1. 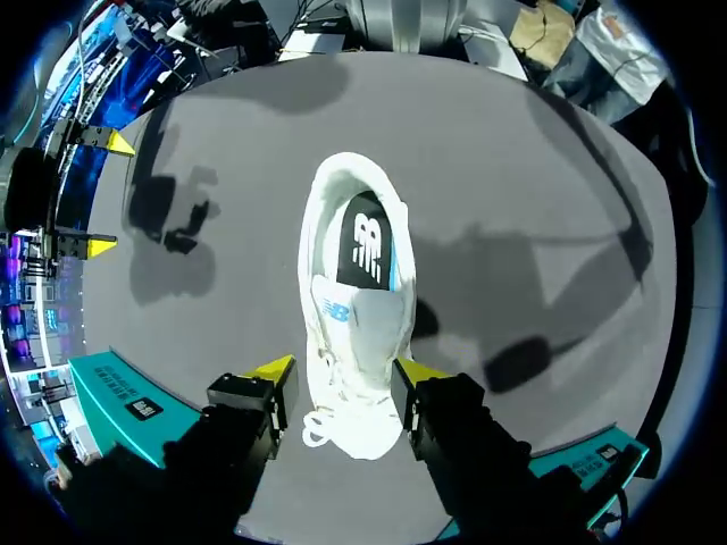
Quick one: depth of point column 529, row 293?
23.0 cm

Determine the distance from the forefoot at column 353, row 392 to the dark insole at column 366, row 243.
12.5 cm

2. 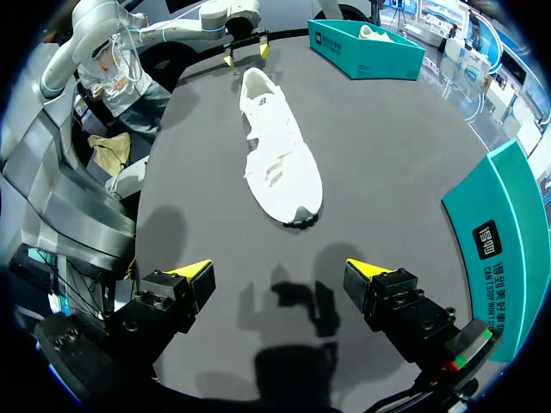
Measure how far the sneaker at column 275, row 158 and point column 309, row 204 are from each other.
7.8 cm

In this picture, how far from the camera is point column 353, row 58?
36.6 cm

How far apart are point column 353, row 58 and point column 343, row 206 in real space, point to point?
42.6 cm

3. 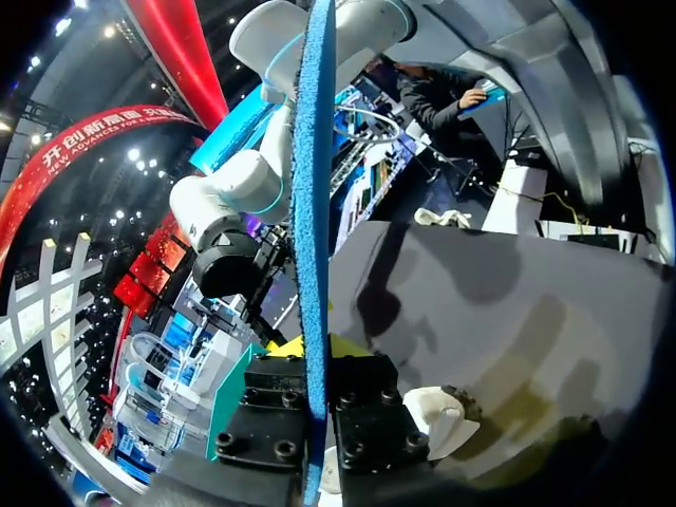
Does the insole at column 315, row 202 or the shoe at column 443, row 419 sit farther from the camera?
the shoe

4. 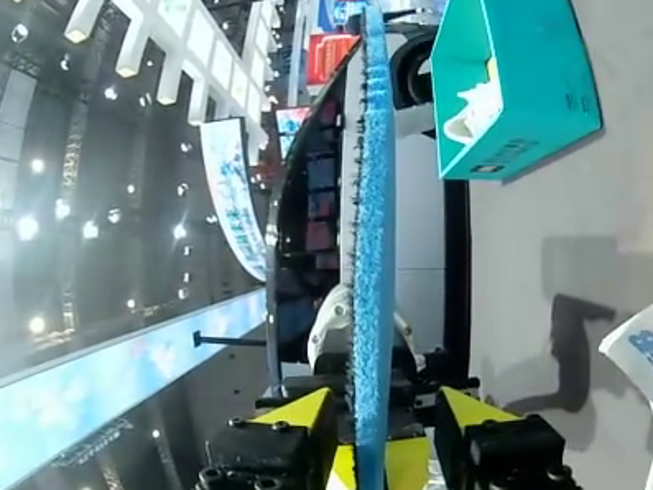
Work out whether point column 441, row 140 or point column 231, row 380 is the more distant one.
point column 231, row 380

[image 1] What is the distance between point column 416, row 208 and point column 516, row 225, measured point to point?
12.5 cm

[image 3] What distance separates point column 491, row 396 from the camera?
18.5 cm

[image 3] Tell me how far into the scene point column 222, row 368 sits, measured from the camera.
407.3 cm

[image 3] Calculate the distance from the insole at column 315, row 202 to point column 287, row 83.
28.0 cm

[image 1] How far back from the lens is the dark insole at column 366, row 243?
20.9 cm

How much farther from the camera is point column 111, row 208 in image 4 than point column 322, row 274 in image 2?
487.9 cm

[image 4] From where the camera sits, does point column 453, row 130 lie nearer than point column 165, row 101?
yes

